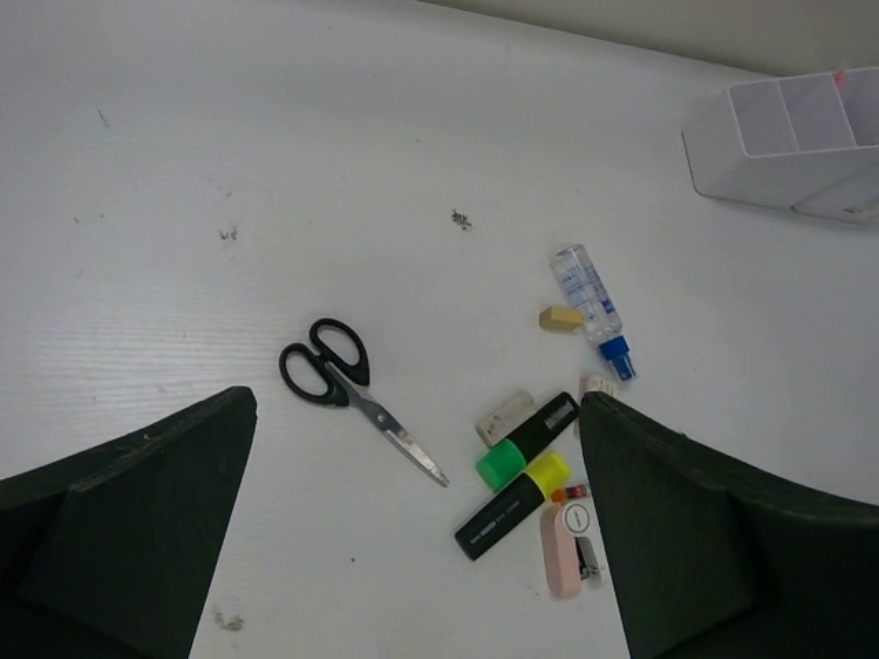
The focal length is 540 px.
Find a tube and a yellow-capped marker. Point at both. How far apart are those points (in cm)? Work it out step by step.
Tube: at (591, 291), depth ~ 47.5 cm
Yellow-capped marker: at (514, 504), depth ~ 40.1 cm
Difference in the image plane ~ 18.4 cm
Depth difference = 47.5 - 40.1 = 7.4 cm
Straight-line distance = sqrt(difference in the image plane**2 + depth difference**2) = sqrt(18.4**2 + 7.4**2) = 19.8 cm
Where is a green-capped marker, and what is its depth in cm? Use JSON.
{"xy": [529, 442], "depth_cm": 42.1}
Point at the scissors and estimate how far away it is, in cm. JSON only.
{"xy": [338, 385], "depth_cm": 39.6}
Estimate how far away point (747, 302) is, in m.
0.568
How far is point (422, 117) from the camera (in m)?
0.508
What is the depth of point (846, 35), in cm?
67.8
